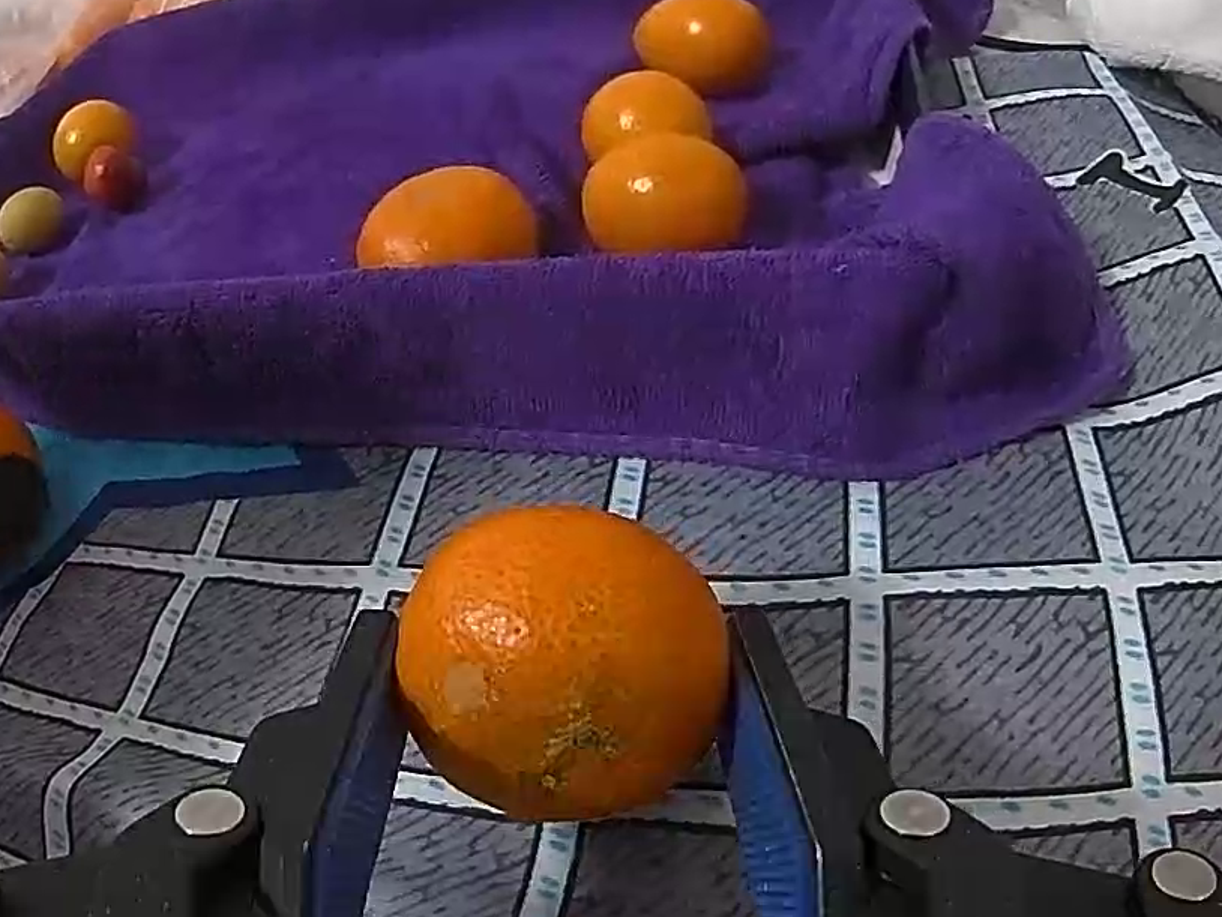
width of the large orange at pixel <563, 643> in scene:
39 mm
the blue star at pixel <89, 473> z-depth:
203 mm
